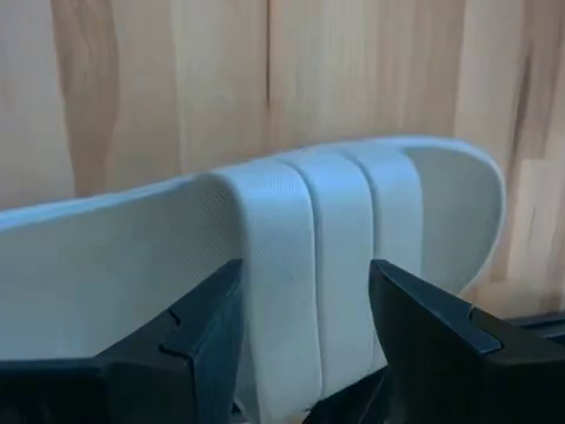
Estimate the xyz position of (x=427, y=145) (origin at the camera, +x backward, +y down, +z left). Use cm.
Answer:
(-17.6, -3.1, -6.7)

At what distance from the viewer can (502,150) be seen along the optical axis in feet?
0.65

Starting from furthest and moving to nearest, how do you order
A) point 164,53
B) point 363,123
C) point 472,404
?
point 363,123 → point 164,53 → point 472,404

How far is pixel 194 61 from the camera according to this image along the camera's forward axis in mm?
156

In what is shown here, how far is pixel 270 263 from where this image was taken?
5.45 inches

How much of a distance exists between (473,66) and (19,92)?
0.20 m

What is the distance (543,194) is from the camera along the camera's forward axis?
21.3 cm

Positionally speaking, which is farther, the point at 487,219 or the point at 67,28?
the point at 487,219

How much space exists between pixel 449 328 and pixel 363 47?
0.14m

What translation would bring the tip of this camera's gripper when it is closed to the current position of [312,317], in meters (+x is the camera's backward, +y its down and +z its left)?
(-0.045, 0.024, -0.002)

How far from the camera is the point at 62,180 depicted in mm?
156

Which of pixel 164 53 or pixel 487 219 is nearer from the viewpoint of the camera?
pixel 164 53

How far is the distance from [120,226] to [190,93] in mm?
61

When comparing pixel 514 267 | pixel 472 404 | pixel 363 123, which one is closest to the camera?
pixel 472 404

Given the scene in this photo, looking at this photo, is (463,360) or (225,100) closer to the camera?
(463,360)

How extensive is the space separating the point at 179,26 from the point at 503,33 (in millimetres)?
152

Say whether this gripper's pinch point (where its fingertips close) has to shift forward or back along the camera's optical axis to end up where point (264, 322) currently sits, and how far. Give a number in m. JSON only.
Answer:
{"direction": "forward", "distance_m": 0.035}

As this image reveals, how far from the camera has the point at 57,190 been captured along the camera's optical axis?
157 mm

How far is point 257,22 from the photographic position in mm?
158

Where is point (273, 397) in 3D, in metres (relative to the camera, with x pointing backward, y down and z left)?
(-0.157, 0.076, 0.004)

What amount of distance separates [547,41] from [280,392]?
8.31 inches

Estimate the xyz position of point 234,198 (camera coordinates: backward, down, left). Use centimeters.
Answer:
(-13.4, -0.5, 1.7)

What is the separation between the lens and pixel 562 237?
0.733 ft

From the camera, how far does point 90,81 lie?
14.9 centimetres

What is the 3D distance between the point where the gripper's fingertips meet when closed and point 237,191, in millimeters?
43

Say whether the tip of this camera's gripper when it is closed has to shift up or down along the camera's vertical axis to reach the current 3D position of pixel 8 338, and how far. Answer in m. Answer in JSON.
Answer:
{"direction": "down", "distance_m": 0.030}

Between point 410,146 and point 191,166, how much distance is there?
98 mm
